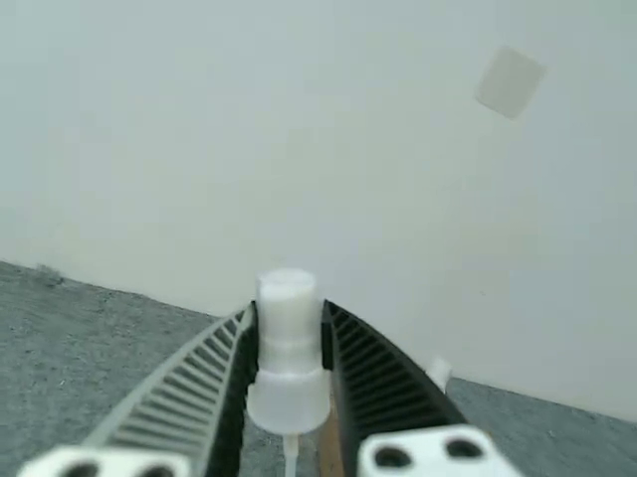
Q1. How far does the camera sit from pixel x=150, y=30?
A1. 44.4 cm

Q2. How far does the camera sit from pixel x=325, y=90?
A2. 46.5 cm

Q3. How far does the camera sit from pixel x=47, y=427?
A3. 34.6 cm

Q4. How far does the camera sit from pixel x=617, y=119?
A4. 45.9 cm

